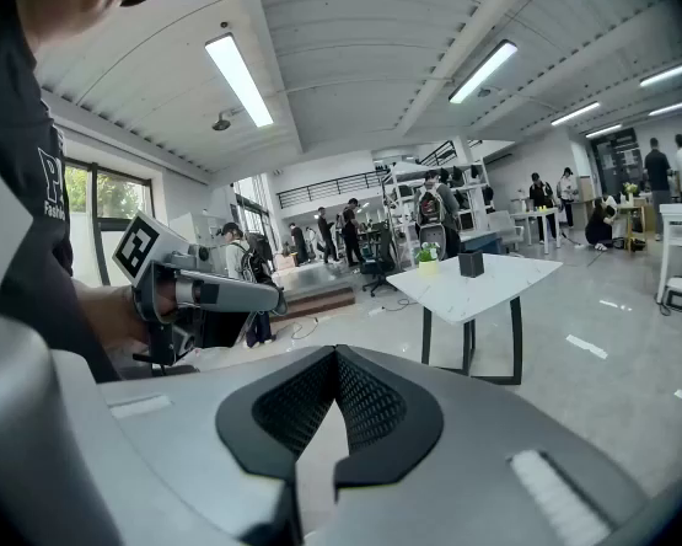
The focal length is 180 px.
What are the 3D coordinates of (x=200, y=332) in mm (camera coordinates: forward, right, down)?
(197, -174, 78)

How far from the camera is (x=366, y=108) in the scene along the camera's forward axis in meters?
2.162

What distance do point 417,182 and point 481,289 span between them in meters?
2.823

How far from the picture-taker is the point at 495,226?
8.869 ft

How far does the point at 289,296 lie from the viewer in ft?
10.565

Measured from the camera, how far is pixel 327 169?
457.0 centimetres

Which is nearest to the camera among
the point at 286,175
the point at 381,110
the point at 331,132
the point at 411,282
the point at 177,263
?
the point at 177,263

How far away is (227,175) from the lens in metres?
2.898

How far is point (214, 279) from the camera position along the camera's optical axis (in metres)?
0.162

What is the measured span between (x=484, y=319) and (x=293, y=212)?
183.80 inches

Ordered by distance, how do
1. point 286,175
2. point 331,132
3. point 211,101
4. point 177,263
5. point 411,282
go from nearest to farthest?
point 177,263 → point 411,282 → point 211,101 → point 331,132 → point 286,175

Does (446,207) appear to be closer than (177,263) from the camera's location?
No

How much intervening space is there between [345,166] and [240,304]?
17.448ft

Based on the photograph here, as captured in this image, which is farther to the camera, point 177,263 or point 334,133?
point 334,133

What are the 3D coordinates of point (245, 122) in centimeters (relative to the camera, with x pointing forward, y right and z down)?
(182.6, -127.7, -196.7)

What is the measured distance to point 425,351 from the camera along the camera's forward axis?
114.3 cm

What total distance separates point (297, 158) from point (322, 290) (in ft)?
7.945

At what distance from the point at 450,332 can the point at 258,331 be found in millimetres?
2130

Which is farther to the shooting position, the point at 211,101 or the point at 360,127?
the point at 360,127

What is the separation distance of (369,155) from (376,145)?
1.829 m

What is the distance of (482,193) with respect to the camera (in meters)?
3.101

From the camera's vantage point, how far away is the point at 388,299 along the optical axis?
2.650m

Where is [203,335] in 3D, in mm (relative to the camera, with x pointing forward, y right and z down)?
(199, -173, 82)
